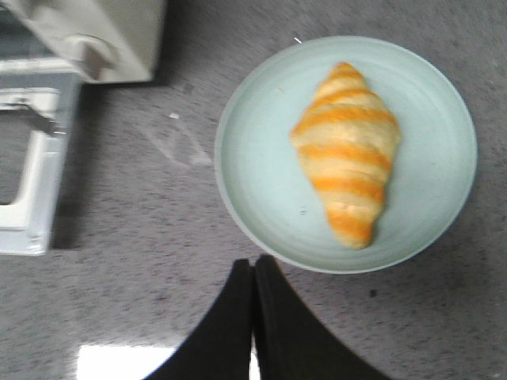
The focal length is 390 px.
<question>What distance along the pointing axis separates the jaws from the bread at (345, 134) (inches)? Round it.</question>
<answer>The bread at (345, 134) is 7 in ahead.</answer>
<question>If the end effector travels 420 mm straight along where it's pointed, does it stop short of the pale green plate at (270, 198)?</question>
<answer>no</answer>
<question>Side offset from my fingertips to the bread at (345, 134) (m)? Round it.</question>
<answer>Roughly 0.07 m right for the bread at (345, 134).</answer>
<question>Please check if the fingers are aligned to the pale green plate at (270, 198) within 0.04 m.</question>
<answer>no</answer>
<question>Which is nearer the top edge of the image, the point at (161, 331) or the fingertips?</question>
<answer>The fingertips are closer to the top edge than the point at (161, 331).</answer>
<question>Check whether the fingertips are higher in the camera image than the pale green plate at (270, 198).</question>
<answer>No.</answer>
